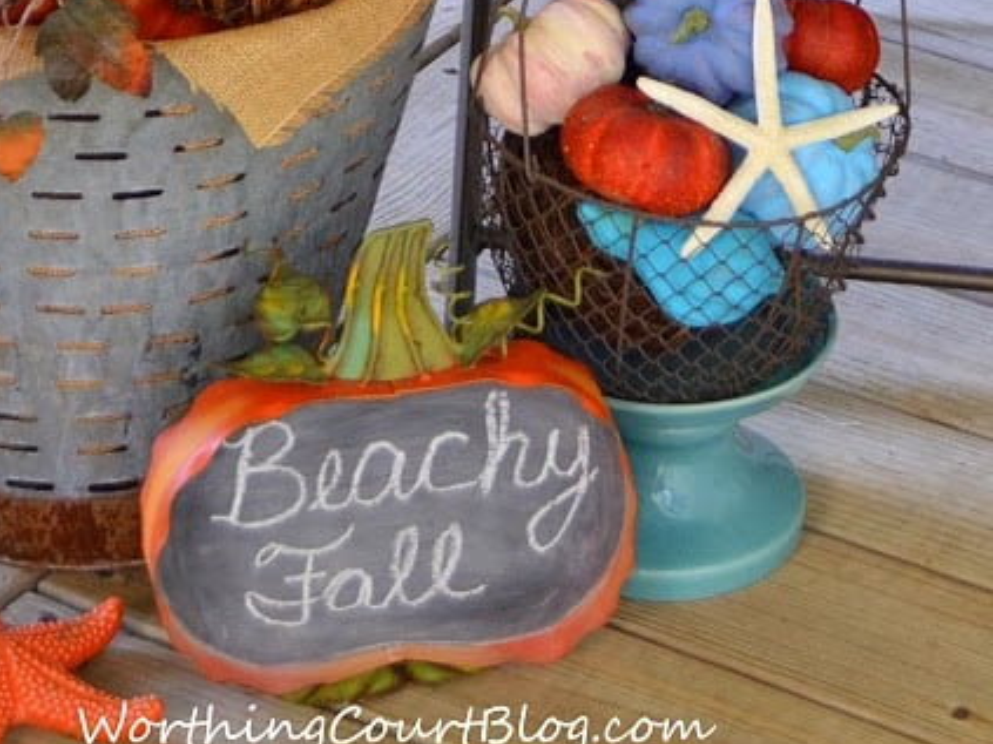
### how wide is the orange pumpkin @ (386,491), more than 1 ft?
No

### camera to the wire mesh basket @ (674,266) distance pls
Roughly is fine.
6 ft

